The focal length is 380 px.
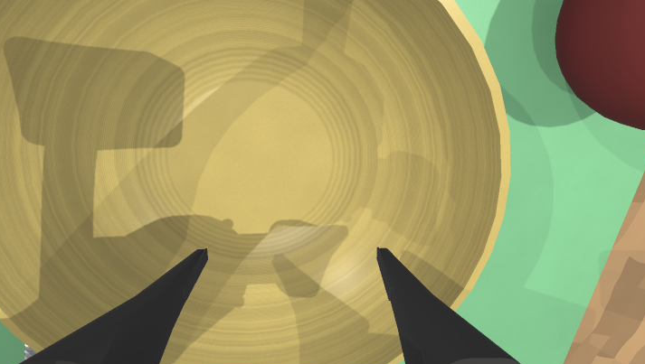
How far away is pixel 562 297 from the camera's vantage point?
0.22 meters

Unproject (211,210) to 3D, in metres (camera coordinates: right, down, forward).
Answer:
(-0.049, 0.012, 0.169)

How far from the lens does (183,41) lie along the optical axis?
135mm

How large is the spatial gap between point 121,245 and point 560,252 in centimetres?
21.4

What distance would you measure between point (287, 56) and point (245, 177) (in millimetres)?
54

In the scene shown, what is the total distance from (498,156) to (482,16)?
6.9 centimetres

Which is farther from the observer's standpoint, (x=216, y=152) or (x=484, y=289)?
(x=484, y=289)

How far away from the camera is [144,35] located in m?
0.13

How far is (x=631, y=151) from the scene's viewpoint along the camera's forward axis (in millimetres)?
188

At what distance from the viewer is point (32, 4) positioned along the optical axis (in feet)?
0.32

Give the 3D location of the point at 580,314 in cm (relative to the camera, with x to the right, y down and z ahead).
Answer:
(14.9, 7.7, 22.6)

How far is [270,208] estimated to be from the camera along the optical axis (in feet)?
0.56

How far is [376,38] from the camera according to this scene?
131mm

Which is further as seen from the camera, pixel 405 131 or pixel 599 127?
pixel 599 127

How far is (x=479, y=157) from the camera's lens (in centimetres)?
13.0

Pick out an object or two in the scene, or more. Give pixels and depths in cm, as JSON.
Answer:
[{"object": "bowl", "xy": [218, 150], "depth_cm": 15.9}, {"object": "ball", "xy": [635, 41], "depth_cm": 11.1}]

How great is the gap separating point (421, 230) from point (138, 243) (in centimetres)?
11.7
